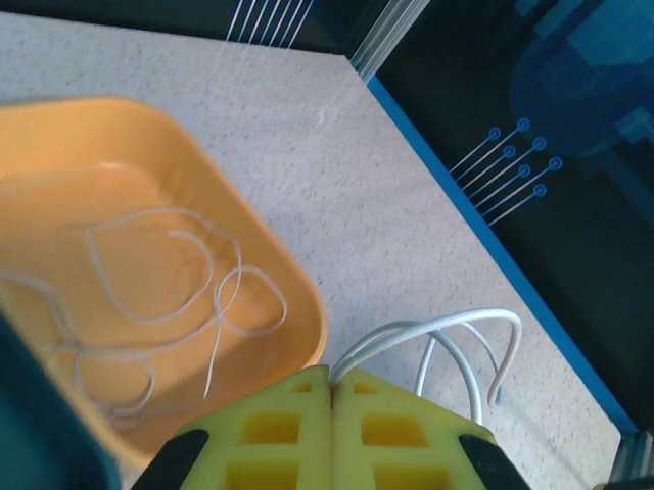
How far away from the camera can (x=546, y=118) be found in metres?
0.558

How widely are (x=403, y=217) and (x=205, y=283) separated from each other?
28.9 centimetres

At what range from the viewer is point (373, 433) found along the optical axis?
0.232ft

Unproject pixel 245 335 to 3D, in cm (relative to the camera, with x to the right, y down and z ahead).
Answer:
(-6.4, 7.1, 31.2)

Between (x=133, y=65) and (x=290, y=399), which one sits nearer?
(x=290, y=399)

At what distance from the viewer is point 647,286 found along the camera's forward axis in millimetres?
523

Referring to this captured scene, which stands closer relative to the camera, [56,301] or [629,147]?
[56,301]

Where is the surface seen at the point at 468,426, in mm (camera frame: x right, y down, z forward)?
(23, 30, 65)

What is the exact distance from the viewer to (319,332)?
0.278 m

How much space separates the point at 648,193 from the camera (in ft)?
1.640

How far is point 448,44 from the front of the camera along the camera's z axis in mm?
626

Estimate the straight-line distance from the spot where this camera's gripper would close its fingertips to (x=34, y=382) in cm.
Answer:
16.9

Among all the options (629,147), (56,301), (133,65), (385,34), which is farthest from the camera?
(385,34)

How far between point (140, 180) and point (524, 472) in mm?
461

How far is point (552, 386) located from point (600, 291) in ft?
0.547

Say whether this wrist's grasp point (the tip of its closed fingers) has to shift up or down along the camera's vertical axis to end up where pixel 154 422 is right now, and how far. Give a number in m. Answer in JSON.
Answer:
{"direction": "down", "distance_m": 0.076}

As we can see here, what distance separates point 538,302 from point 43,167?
64.2 cm

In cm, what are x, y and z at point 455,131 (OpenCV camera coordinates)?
(21.1, -18.7, 65.4)

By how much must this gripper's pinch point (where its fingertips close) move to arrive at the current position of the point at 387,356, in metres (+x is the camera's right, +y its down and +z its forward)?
(0.057, 0.074, 0.290)

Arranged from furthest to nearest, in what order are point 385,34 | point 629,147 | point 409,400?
point 385,34
point 629,147
point 409,400

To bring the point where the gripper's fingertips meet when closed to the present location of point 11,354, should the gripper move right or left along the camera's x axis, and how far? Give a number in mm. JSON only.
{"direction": "left", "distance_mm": 151}

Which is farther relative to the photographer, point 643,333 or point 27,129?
point 643,333

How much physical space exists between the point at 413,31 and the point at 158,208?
0.546 metres

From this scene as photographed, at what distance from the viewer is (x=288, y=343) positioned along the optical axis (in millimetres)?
302

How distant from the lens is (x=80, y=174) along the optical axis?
0.305 metres

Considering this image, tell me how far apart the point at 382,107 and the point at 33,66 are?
500 mm

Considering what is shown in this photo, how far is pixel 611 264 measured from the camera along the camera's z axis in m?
0.546
